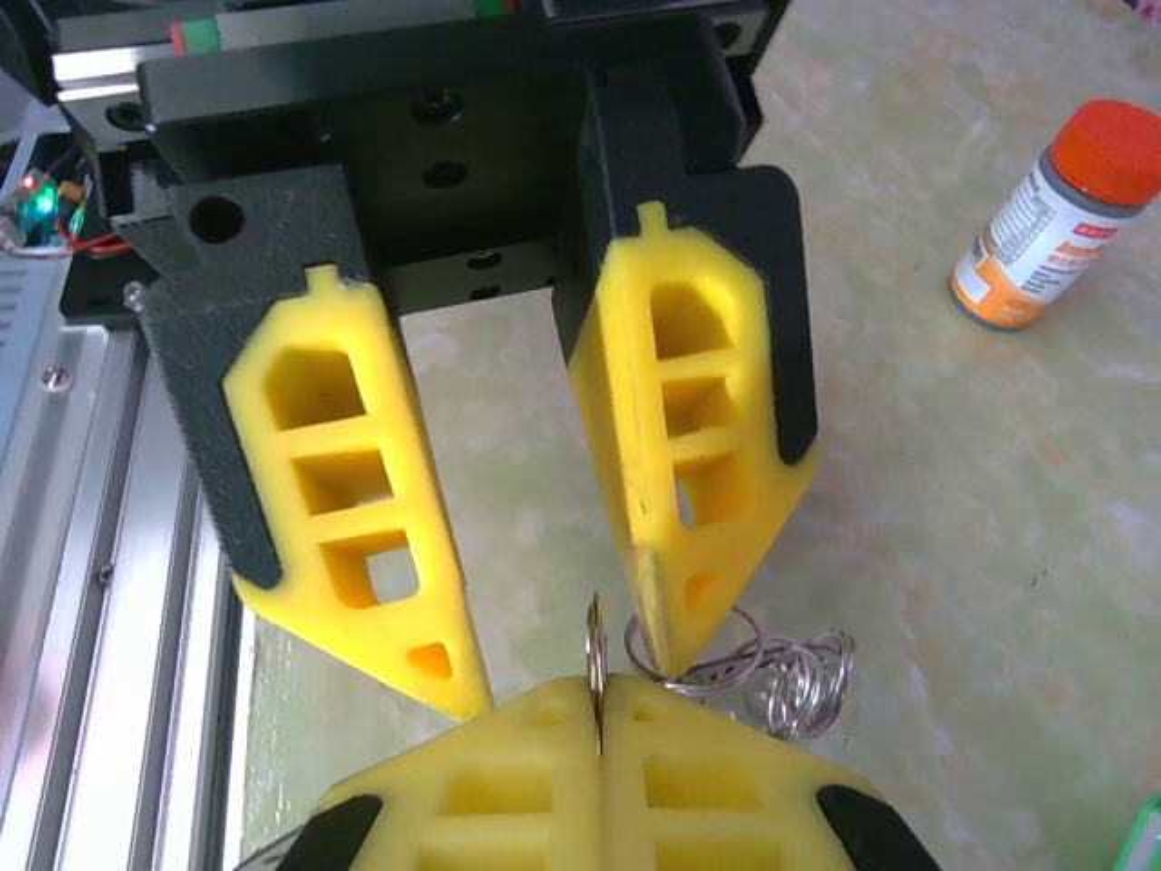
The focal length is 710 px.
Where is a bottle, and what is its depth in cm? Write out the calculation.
Pixel: (1094, 180)
Edges: (1021, 183), (1104, 248)
Size in pixels = sqrt((1104 - 1021)^2 + (248 - 183)^2) = 105 px
True size ≈ 4.9 cm
Distance = focal length * true size / size in pixels = 710 * 4.9 / 105 = 33.1 cm
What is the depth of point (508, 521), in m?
0.300
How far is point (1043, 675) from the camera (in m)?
0.291
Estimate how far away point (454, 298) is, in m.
0.141
